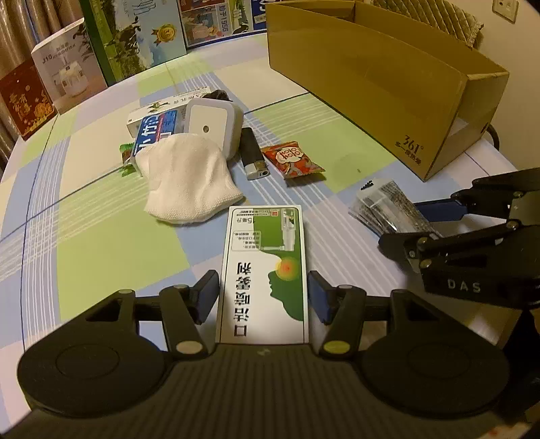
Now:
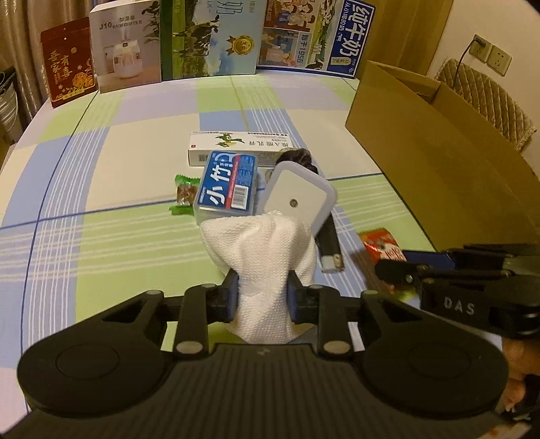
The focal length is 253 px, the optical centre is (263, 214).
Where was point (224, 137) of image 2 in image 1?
[154, 105]
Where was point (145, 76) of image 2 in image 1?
[92, 87]
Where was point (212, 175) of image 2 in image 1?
[142, 133]
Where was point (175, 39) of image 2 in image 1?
[107, 49]
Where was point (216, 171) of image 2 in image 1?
[146, 129]
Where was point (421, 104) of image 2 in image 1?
[312, 16]
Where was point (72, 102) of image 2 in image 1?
[38, 130]
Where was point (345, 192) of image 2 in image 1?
[271, 115]
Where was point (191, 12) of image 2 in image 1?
[113, 22]
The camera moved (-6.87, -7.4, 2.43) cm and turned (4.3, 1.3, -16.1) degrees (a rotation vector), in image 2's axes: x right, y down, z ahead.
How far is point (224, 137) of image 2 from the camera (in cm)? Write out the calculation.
In image 1: (154, 105)
Lens distortion: too large to triangulate
Estimated depth ≈ 29.3 cm
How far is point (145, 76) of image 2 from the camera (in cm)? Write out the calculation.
In image 1: (92, 87)
Lens distortion: too large to triangulate
Estimated depth ≈ 40.5 cm
